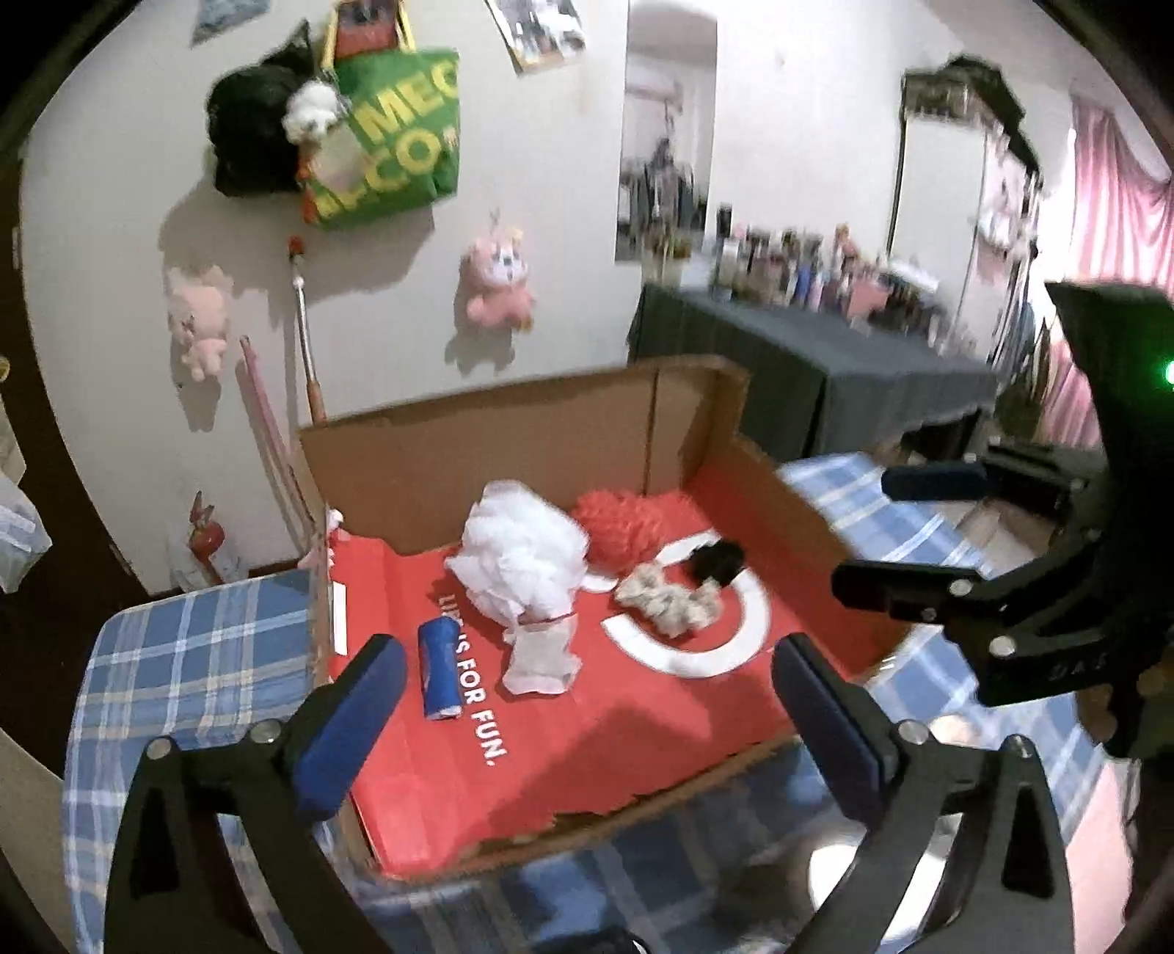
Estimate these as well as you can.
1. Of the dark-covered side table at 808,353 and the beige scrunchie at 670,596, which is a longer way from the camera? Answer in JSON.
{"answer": "dark-covered side table"}
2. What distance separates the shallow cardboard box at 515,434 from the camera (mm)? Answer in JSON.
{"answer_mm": 345}
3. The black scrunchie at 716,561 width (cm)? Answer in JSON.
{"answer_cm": 5.0}
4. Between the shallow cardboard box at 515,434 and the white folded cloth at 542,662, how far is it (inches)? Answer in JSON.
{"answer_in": 6.8}
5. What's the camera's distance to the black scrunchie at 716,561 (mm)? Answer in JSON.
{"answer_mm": 347}
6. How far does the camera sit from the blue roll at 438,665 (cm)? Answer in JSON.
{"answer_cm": 27.4}
